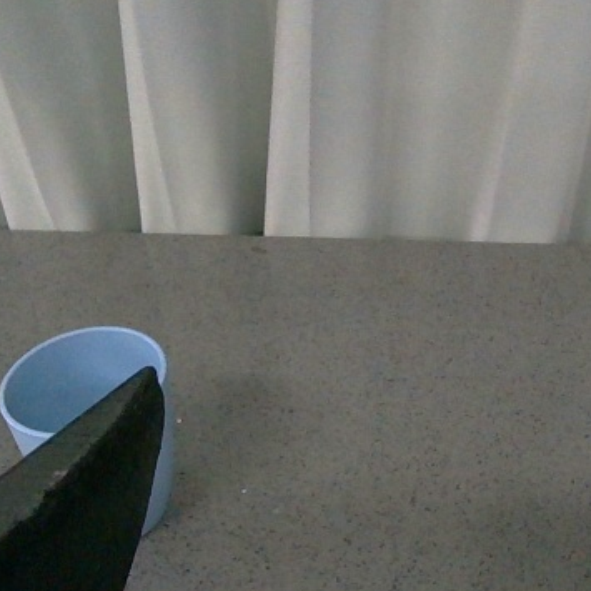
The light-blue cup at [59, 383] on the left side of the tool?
Yes
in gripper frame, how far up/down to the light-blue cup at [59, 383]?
174 mm down
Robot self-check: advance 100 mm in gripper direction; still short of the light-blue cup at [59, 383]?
Yes
